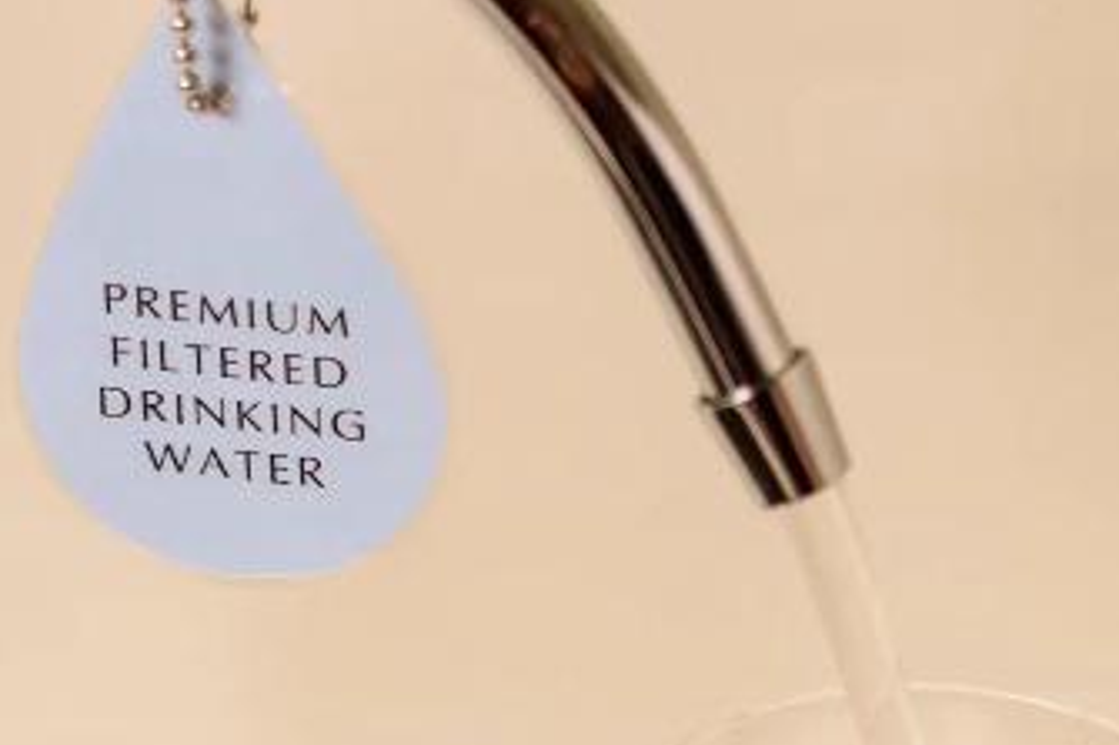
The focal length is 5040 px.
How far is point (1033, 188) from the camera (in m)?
0.722
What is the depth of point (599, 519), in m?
0.734
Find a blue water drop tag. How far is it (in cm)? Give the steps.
Location: (225, 335)
Endpoints: (158, 28), (292, 576)
Size in pixels = √((292 - 158)² + (576 - 28)²) = 564 px
Physical size ≈ 6.5 cm
Distance = focal length · physical size / size in pixels = 5040 · 6.5 / 564 = 58.1 cm
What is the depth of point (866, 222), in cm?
71.7
